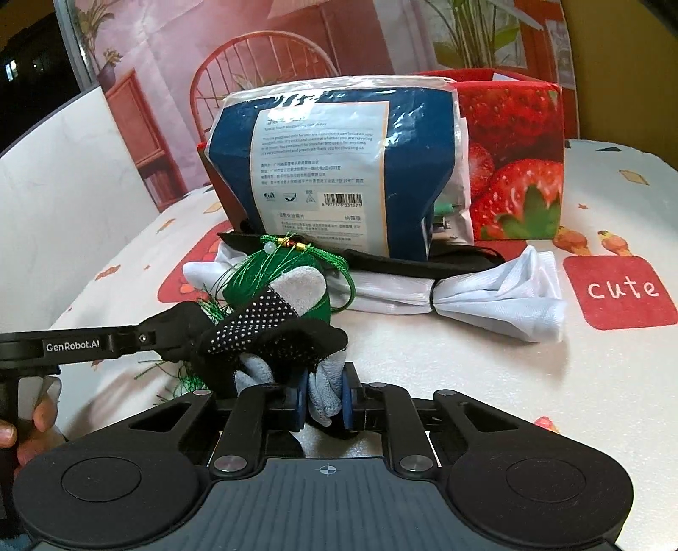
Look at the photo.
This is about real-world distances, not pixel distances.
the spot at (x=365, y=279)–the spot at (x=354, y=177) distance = 6.9 centimeters.
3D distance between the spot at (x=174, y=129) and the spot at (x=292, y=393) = 93.2 centimeters.
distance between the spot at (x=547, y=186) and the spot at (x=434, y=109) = 11.5 centimeters.
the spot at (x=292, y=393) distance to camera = 9.6 centimeters.
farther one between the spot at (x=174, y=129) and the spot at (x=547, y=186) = The spot at (x=174, y=129).
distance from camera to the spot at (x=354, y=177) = 18.1 centimeters.
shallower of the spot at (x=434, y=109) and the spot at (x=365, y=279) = The spot at (x=434, y=109).
